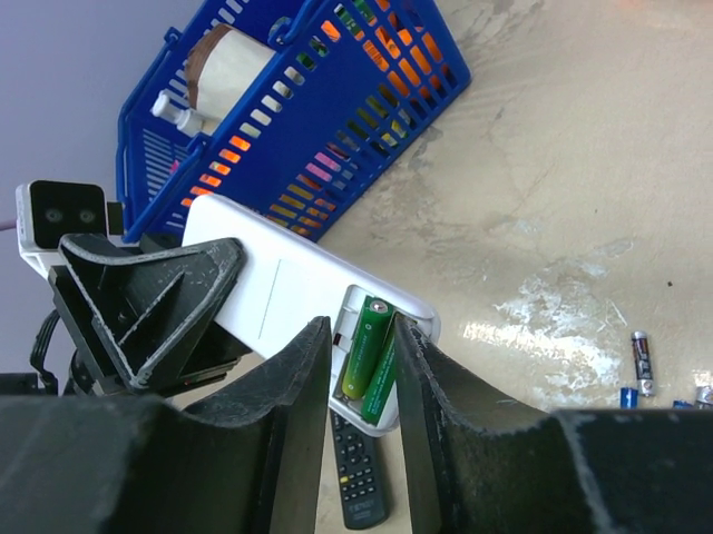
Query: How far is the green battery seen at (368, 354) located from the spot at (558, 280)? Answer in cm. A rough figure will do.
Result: Approximately 25 cm.
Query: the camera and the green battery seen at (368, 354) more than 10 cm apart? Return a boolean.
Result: true
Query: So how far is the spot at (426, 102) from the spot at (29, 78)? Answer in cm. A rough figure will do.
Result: Looks like 48 cm.
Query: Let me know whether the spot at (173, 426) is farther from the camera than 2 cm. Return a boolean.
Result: true
